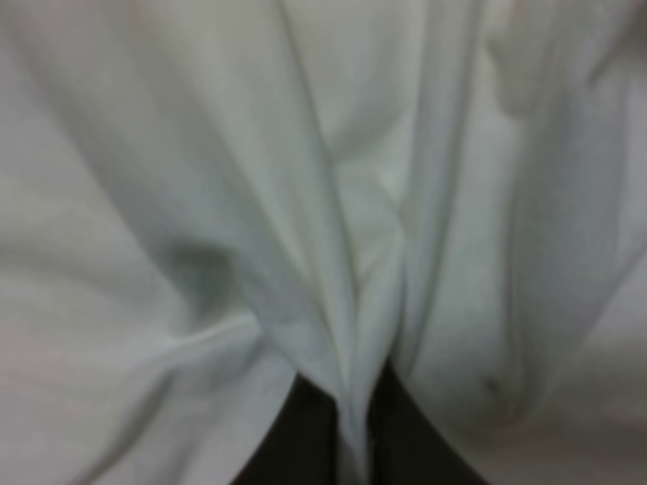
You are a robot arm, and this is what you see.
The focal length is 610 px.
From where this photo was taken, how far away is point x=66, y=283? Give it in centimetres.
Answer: ~12 cm
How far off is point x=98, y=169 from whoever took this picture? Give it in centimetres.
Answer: ~12 cm
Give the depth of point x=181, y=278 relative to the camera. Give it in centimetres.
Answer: ~12 cm
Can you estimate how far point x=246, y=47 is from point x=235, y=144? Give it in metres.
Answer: ~0.02 m
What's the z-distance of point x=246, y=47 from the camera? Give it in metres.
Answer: ~0.12 m
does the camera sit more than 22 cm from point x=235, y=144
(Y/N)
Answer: N
